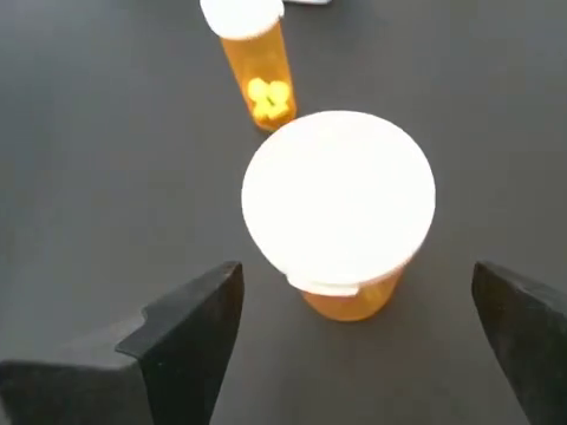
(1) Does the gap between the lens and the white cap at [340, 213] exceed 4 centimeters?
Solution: Yes
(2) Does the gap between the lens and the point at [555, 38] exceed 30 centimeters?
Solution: No
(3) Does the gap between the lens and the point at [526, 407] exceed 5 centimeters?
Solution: Yes
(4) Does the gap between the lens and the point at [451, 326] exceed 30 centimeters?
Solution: No
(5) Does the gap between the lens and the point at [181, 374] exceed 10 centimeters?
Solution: No
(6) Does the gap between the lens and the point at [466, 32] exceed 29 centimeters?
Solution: No
